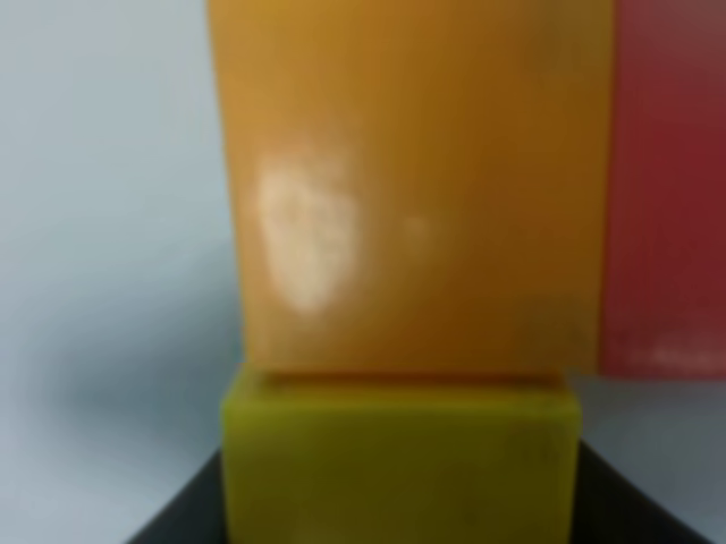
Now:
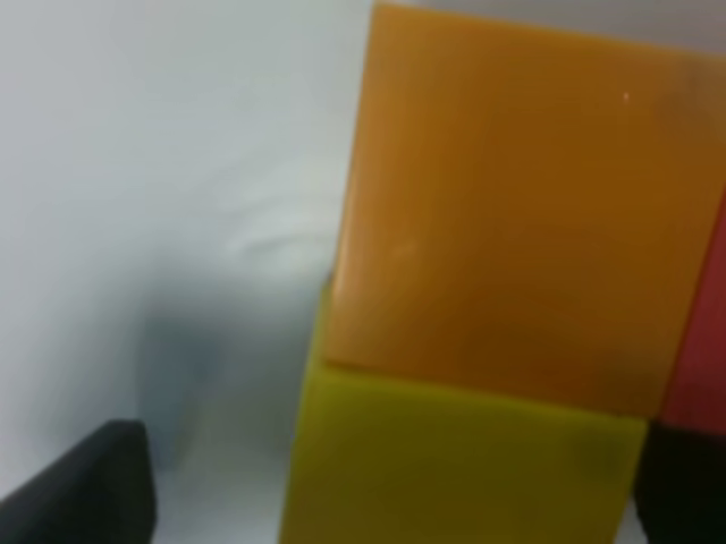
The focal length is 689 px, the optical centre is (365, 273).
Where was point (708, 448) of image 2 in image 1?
on the gripper
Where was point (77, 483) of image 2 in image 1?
on the gripper
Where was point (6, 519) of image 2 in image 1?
on the gripper
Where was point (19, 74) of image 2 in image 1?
out of view
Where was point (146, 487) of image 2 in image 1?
on the gripper
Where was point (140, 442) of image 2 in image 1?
on the gripper
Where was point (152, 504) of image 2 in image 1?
on the gripper
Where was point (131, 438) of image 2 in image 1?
on the gripper
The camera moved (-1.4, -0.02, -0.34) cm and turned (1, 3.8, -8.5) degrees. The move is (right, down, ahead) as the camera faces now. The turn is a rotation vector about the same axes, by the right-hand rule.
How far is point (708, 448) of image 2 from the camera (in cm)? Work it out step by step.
Same point in image 1: it moves with the camera, so can't triangulate
Estimated depth ~ 9.9 cm
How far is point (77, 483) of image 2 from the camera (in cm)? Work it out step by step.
Same point in image 1: it moves with the camera, so can't triangulate
Estimated depth ~ 9.4 cm
